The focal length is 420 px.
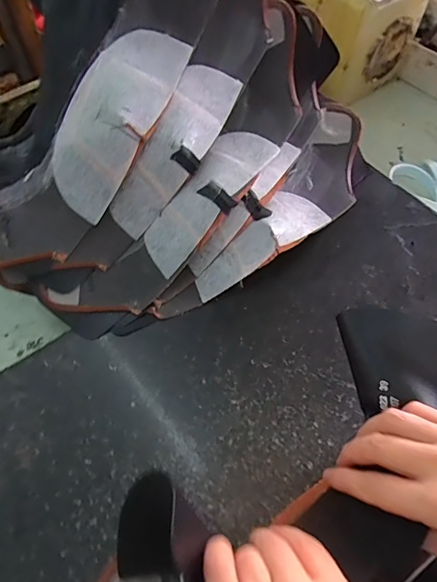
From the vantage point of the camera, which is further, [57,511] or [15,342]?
[15,342]

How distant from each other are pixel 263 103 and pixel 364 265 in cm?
17.1

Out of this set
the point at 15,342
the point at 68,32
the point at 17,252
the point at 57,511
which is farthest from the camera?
the point at 15,342

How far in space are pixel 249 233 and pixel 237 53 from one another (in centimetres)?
14.0

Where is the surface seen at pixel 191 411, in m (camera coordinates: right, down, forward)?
(-0.021, 0.097, 0.318)

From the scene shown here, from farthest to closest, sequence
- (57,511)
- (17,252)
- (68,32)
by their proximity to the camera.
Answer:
(17,252) → (68,32) → (57,511)

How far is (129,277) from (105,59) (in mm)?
165

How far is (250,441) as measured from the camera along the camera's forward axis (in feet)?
0.999

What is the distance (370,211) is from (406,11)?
246mm

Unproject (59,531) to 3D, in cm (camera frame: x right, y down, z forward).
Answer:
(-11.2, 17.0, 26.7)

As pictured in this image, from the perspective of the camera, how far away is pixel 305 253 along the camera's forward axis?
16.07 inches

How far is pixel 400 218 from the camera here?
1.408 ft

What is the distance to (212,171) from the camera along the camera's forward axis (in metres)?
0.360

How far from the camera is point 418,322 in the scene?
0.960 feet

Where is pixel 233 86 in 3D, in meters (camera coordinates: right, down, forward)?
(0.011, -0.164, 0.365)

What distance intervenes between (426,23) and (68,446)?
70.3 centimetres

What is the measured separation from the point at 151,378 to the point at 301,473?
0.447 feet

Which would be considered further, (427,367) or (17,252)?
(17,252)

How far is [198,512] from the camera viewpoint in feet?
0.906

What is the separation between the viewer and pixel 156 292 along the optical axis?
14.42 inches

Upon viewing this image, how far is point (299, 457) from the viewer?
0.976 feet

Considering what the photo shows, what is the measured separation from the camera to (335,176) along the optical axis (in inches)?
17.50
